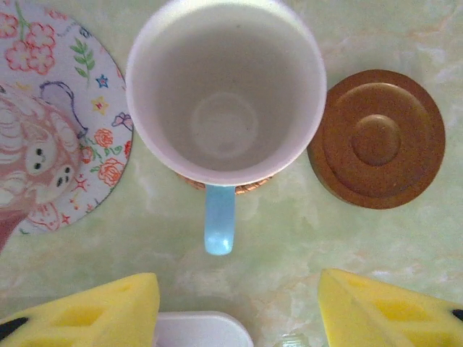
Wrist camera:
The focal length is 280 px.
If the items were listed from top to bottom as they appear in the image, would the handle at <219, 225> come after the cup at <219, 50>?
yes
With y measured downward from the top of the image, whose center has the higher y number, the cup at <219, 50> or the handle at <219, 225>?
the handle
